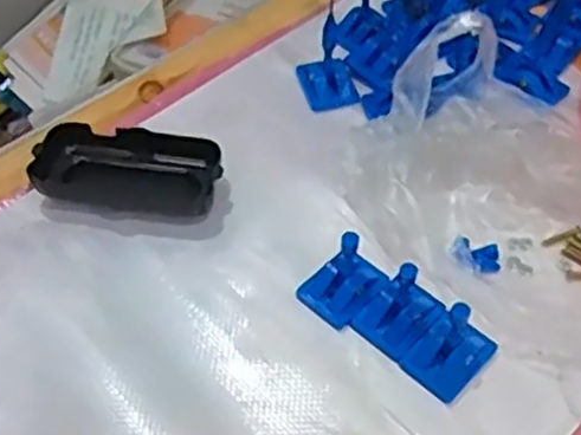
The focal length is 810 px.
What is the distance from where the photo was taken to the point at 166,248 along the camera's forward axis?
18.95 inches

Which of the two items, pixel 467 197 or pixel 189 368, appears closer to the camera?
pixel 189 368

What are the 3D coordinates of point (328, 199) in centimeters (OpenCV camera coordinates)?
(2.4, -1.1, 50.5)

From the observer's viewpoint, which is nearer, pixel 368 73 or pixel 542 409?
pixel 542 409

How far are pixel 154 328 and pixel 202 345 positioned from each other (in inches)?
1.13

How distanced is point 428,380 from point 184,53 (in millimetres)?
313

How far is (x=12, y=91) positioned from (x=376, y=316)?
98.8 cm

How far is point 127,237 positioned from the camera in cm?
48.9

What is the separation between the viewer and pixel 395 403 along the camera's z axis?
420 millimetres

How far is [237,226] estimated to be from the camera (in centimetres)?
49.1

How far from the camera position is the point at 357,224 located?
488 millimetres

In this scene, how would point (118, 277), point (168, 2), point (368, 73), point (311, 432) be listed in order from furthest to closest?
point (168, 2), point (368, 73), point (118, 277), point (311, 432)

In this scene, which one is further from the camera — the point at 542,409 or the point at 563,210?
the point at 563,210

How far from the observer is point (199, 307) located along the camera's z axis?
456mm

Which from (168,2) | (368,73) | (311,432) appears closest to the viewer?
(311,432)

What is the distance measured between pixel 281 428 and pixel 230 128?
0.217 metres

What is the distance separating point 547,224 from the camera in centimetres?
48.5

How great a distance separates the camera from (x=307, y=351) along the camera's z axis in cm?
44.0

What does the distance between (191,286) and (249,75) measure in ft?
0.585

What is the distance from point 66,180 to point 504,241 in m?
0.268

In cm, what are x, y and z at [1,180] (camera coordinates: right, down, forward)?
(-17.9, -2.3, 51.0)

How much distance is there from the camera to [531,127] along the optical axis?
0.465 meters

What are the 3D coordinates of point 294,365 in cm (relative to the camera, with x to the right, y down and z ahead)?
(0.2, 7.9, 43.4)
